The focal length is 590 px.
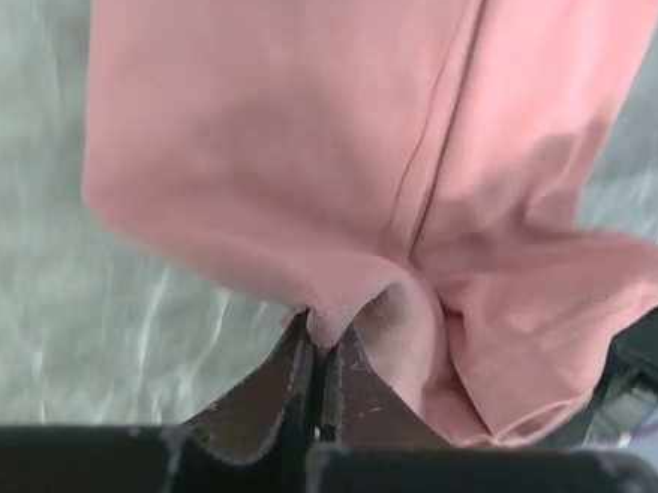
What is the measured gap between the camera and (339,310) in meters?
0.136

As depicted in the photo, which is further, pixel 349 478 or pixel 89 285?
pixel 89 285

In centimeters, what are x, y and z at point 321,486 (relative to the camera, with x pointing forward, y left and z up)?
(3.2, 0.0, -1.3)

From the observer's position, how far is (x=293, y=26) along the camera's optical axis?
0.197 meters

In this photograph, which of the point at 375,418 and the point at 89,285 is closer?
the point at 375,418

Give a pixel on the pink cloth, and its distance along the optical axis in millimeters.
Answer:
(354, 93), 216 millimeters

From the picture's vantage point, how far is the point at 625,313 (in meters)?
0.200

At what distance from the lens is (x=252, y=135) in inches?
8.18

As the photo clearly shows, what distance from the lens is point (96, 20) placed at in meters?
0.168

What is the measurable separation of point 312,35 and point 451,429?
0.480ft

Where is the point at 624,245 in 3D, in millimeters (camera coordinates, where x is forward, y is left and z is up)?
(208, -107, 1)

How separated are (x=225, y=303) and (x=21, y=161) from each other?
0.091m

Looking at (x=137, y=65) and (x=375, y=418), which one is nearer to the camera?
(x=375, y=418)

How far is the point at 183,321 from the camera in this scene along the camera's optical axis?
23.2 centimetres

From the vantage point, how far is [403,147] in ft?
0.768

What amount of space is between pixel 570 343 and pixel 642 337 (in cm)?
3.4

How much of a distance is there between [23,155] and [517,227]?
20.1 centimetres

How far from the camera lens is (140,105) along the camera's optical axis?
18.3cm
